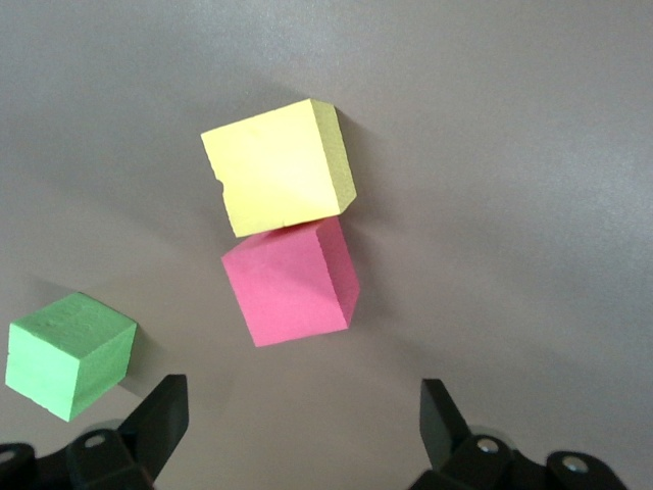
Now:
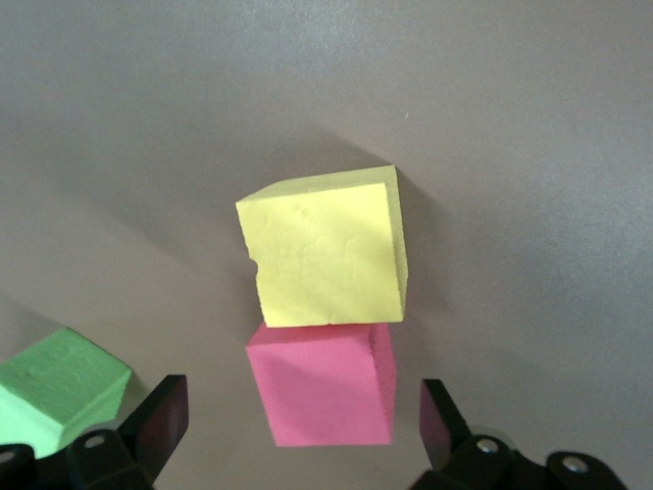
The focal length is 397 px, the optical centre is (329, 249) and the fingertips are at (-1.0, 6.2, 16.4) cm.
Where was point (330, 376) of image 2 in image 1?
[291, 272]
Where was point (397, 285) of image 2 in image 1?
[332, 183]
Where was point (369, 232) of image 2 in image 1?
[306, 142]
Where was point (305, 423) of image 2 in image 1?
[276, 319]
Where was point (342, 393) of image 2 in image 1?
[302, 287]
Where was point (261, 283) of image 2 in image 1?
[228, 199]
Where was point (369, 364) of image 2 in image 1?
[320, 257]
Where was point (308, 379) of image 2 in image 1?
[274, 278]
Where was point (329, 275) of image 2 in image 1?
[279, 184]
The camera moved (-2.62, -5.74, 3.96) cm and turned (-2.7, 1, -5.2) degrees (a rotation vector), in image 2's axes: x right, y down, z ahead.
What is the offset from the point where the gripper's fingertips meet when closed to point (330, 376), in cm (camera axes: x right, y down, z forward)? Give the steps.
Same point in image 1: (291, 272)
Lens distortion: small
With the camera's turn undone = (291, 272) rotated by (2.7, -1, 5.2) degrees = (283, 249)
Shift in y = 249 − 376 = -127 px
Pixels from centre = 249 − 249 = 0 px
Depth = (focal length × move down − pixels from centre × move ahead) / shift = (397 × (-5.74) − 0 × 3.96) / (-127) = (-2278.78 − 0) / (-127) = -2278.78 / (-127) = 17.9 cm
Right of the camera = (x − centre x) × depth / focal length = (330 − 329) × 17.9 / 397 = 0.0 cm
Down from the camera = (y − centre y) × depth / focal length = (376 − 249) × 17.9 / 397 = 5.7 cm
From the fingertips = (right, down, depth) − fingertips = (0.0, 5.7, 17.9) − (-1.0, 6.2, 16.4) = (1.0, -0.5, 1.5) cm
Is that point where the fingertips would close? no
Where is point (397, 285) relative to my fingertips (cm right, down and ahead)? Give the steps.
Same point in image 1: (332, 183)
Lens distortion: small
With the camera's turn undone = (332, 183) rotated by (2.7, -1, 5.2) degrees = (332, 164)
Shift in y = 164 − 285 = -121 px
Pixels from centre = 164 − 249 = -85 px
Depth = (focal length × move down − pixels from centre × move ahead) / shift = (397 × (-5.74) − (-85) × 3.96) / (-121) = (-2278.78 − (-336.6)) / (-121) = -1942.18 / (-121) = 16.1 cm
Right of the camera = (x − centre x) × depth / focal length = (397 − 329) × 16.1 / 397 = 2.8 cm
Down from the camera = (y − centre y) × depth / focal length = (285 − 249) × 16.1 / 397 = 1.5 cm
From the fingertips = (right, down, depth) − fingertips = (2.8, 1.5, 16.1) − (-1.0, 6.2, 16.4) = (3.8, -4.7, -0.3) cm
Is that point where the fingertips would close? no
